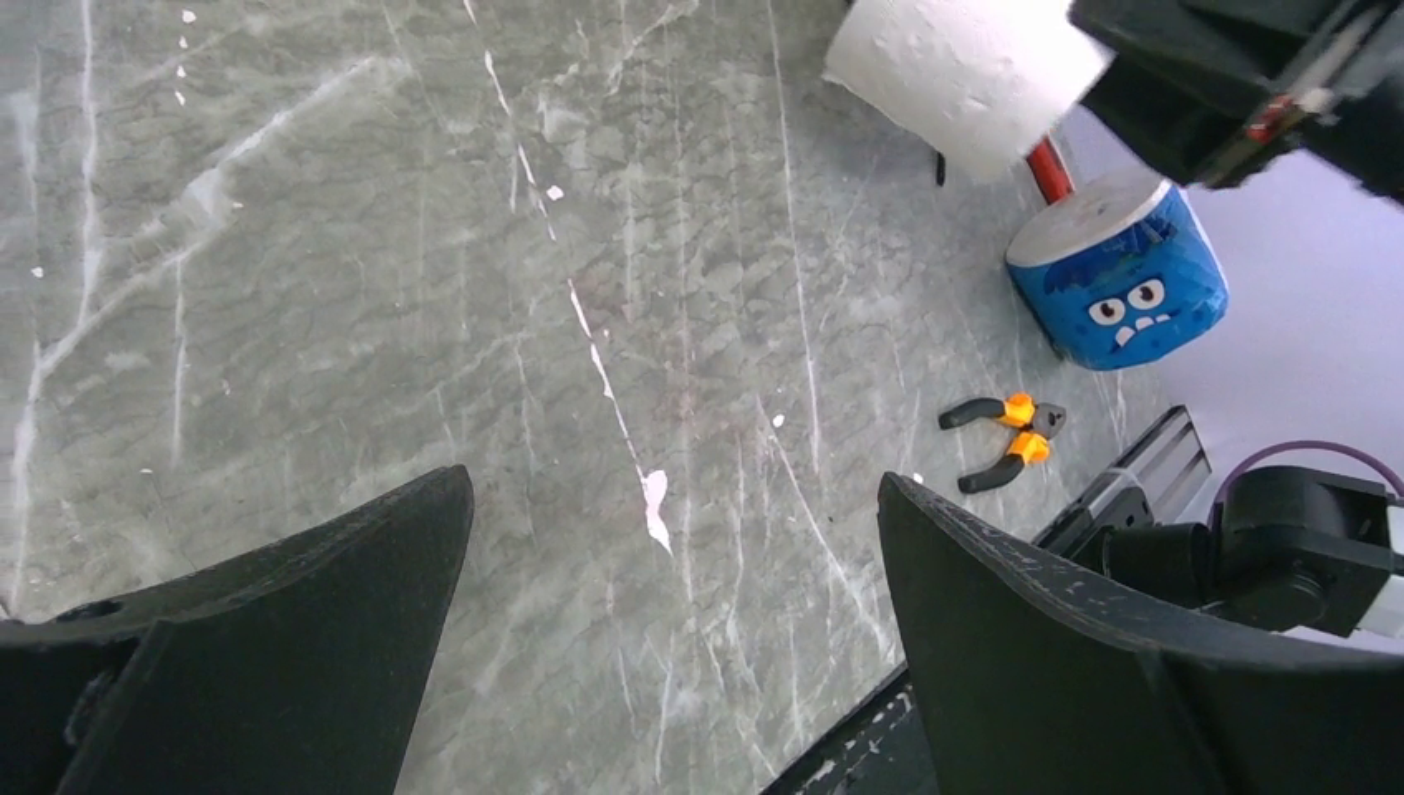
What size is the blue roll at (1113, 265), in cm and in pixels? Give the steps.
Actual span ~ 13.2 cm
Endpoints: (1074, 194), (1163, 355)
Span in pixels = sqrt((1163 - 1074)**2 + (355 - 194)**2) = 184 px
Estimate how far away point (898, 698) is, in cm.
34.2
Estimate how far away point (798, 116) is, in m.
0.413
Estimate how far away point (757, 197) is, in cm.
37.1
